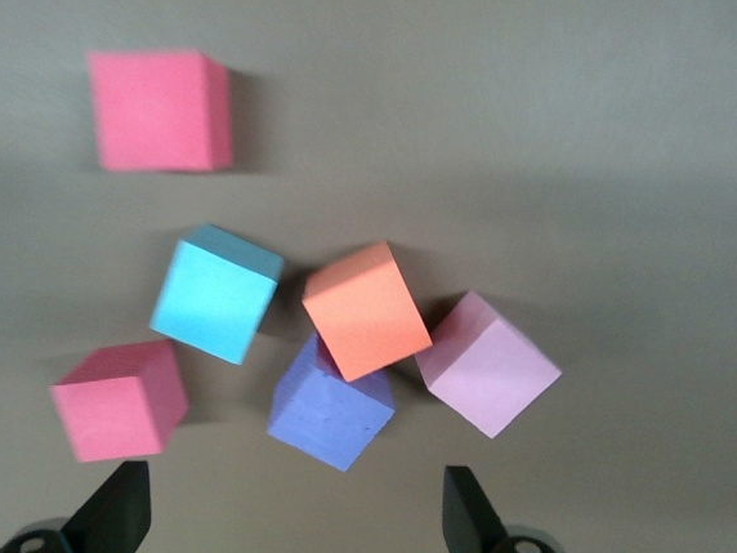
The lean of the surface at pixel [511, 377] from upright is 87°.
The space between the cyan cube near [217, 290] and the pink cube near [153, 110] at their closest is 37mm.
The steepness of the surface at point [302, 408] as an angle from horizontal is 4°.
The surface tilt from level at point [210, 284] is 2°.
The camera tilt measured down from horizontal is 74°.
